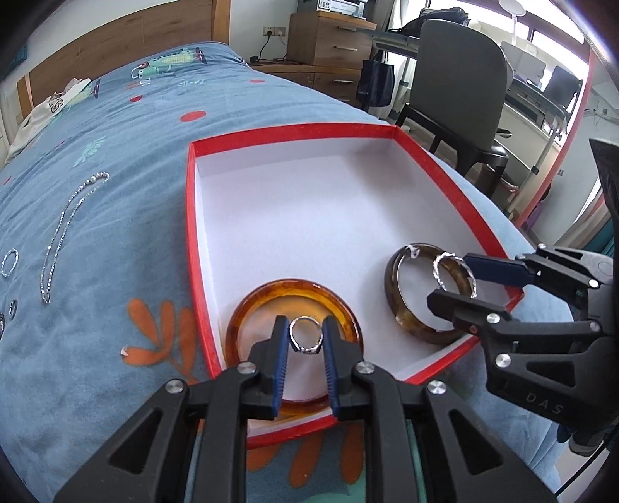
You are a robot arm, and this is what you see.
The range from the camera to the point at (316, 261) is 155 mm.
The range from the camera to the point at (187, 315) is 122 mm.
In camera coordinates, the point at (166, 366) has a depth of 103 mm.
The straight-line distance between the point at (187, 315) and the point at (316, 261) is 88 mm.
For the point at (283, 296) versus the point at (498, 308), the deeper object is the point at (283, 296).
